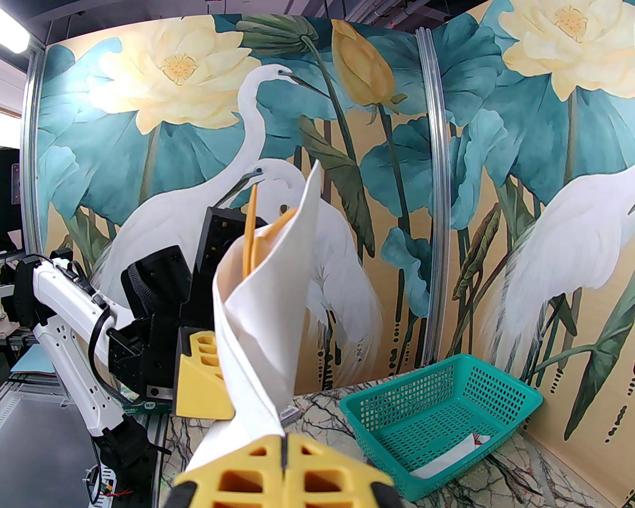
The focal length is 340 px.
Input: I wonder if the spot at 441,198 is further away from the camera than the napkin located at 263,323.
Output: Yes
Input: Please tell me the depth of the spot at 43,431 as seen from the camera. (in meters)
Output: 0.516 meters
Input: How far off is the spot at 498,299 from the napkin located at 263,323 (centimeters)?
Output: 68.7 centimeters
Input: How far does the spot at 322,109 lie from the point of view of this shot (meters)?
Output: 0.704 meters
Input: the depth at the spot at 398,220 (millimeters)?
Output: 788 millimeters
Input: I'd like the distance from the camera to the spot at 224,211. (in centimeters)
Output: 21.8 centimeters
